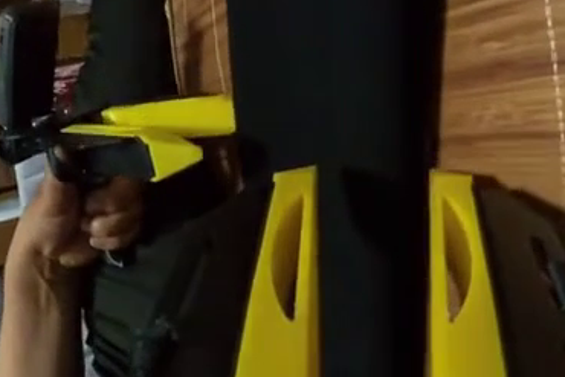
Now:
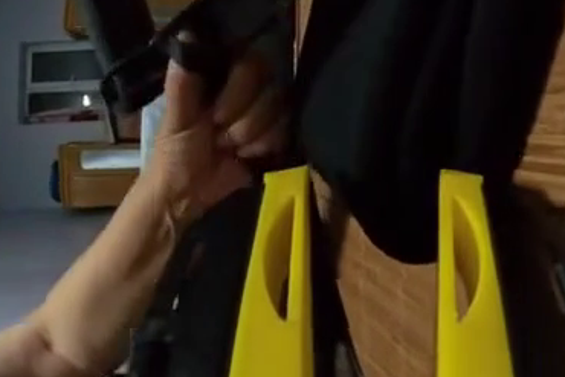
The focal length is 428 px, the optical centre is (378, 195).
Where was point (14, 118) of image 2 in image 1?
out of view
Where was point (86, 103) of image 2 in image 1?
out of view
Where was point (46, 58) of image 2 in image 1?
out of view
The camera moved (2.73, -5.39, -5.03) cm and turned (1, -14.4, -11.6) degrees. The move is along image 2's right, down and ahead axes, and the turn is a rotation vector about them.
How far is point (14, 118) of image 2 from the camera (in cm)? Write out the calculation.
In image 1: out of view, so can't triangulate
Depth by eye ≈ 392.9 cm
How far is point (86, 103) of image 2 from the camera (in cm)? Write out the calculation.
In image 1: out of view, so can't triangulate
Depth by eye ≈ 421.7 cm
